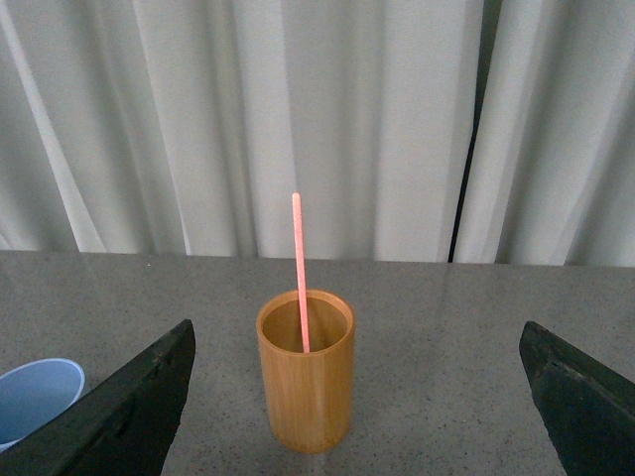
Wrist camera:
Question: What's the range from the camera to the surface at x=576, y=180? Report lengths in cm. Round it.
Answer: 55 centimetres

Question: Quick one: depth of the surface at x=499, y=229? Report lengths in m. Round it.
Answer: 0.61 metres

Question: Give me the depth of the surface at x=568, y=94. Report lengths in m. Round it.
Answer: 0.52 metres

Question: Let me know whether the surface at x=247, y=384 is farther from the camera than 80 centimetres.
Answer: No

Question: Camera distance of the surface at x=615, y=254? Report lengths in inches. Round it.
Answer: 25 inches

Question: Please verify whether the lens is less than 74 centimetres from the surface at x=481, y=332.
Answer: Yes

